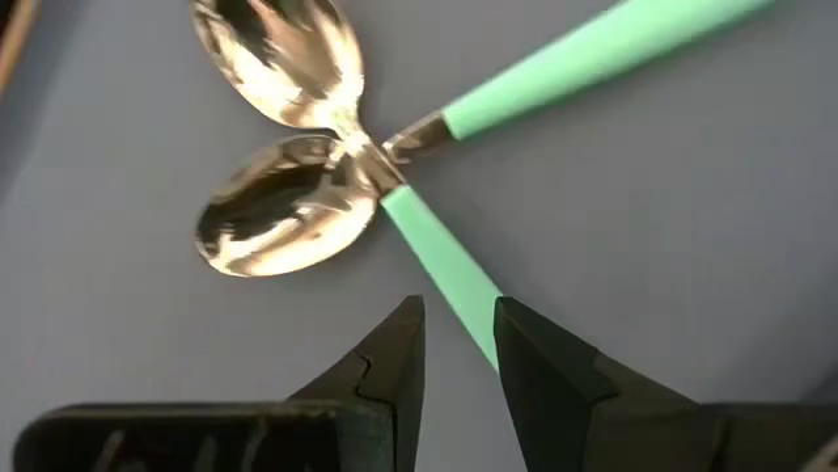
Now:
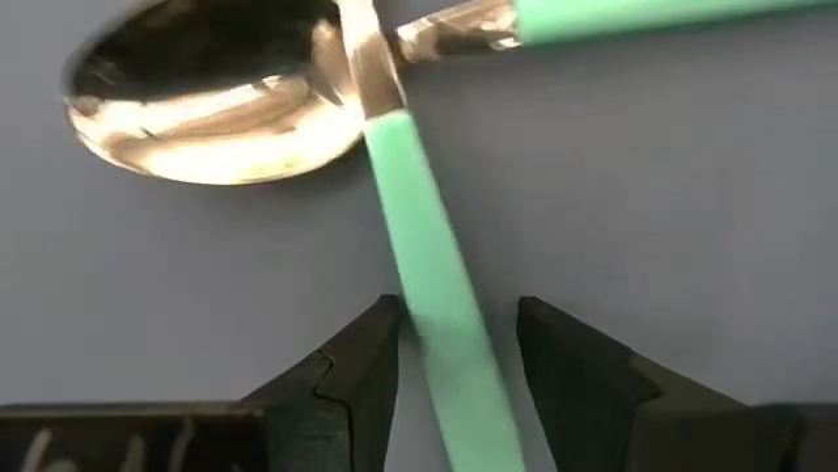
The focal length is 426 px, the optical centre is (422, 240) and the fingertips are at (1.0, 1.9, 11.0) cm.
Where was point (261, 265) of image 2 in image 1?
[328, 320]
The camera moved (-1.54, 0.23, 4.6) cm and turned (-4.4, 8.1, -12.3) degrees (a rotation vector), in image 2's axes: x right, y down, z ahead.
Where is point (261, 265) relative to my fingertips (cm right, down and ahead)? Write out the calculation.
Match in image 1: (328, 320)
Lens distortion: small
Corrected for the turn = (328, 320) rotated by (4.4, -8.1, 12.3) degrees = (252, 260)
Shift in x = 252 - 261 = -9 px, too small to triangulate
Depth by eye ~ 10.2 cm
Right of the camera = (x - centre x) * depth / focal length = (261 - 422) * 10.2 / 426 = -3.9 cm
Down from the camera = (y - centre y) * depth / focal length = (265 - 240) * 10.2 / 426 = 0.6 cm
From the fingertips = (right, down, depth) - fingertips = (-3.9, 0.6, 10.2) - (1.0, 1.9, 11.0) = (-4.9, -1.3, -0.8) cm
Is that point where the fingertips would close? maybe
